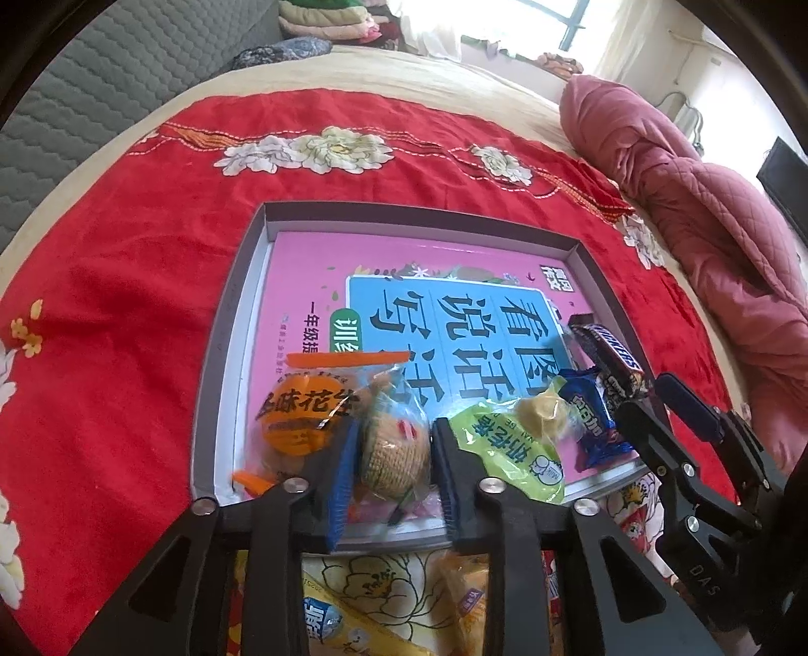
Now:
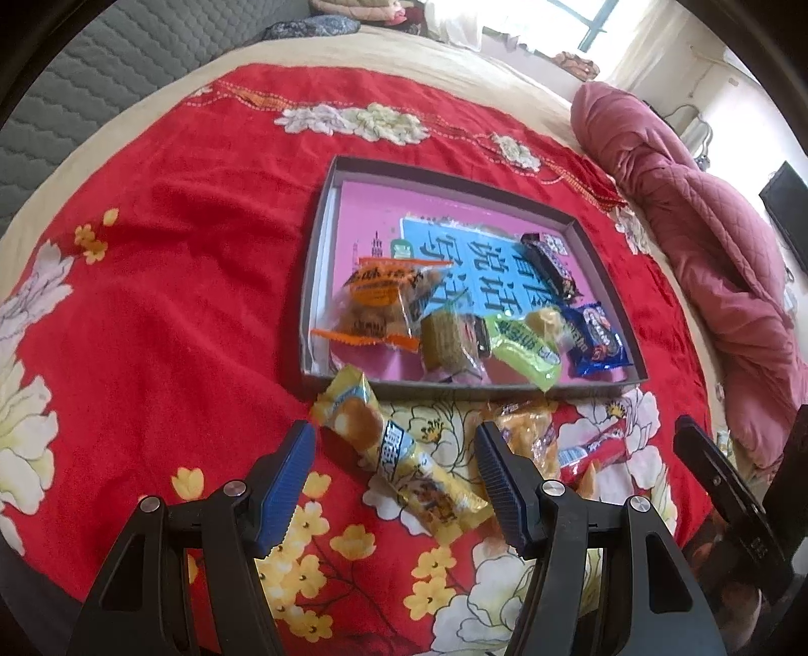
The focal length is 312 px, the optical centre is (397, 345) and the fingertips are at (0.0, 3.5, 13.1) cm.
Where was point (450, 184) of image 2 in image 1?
[417, 220]
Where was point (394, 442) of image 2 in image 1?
[313, 622]
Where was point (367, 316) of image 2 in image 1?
[287, 466]
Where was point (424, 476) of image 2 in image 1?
[359, 651]
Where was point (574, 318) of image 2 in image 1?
[584, 389]
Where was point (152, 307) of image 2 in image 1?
[73, 424]
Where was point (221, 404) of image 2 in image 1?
[127, 564]
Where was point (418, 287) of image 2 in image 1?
[354, 411]
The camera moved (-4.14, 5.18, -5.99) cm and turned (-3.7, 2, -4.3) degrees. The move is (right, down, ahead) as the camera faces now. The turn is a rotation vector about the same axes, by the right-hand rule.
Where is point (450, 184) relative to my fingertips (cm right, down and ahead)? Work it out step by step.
Match in image 1: (417, 220)
Lens distortion: too large to triangulate
Depth by eye ≈ 29.3 cm
Right of the camera ≈ 5.5 cm
Down from the camera ≈ -16.9 cm
Offset = (right, down, depth) - fingertips = (5.5, -16.9, 29.3) - (0.0, 3.5, 13.1) = (5.5, -20.4, 16.2) cm
Between the fingers? no
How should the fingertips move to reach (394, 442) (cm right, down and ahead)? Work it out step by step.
Match in image 1: (313, 622)
Lens distortion: too large to triangulate
Depth by eye ≈ 14.7 cm
Right of the camera = (x - centre x) * depth / focal length = (394 - 397) * 14.7 / 312 = -0.1 cm
Down from the camera = (y - centre y) * depth / focal length = (442 - 345) * 14.7 / 312 = 4.6 cm
Offset = (right, down, depth) - fingertips = (-0.1, 4.6, 14.7) - (0.0, 3.5, 13.1) = (-0.1, 1.1, 1.6) cm
Between the fingers? maybe
